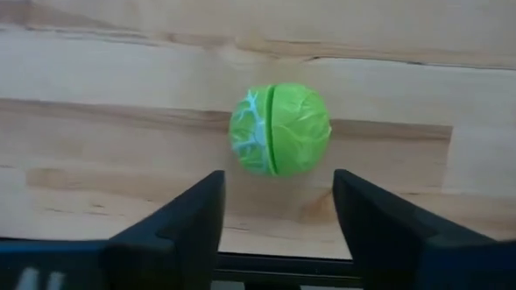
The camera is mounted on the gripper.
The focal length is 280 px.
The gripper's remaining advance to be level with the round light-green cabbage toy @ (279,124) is 1.2 inches.
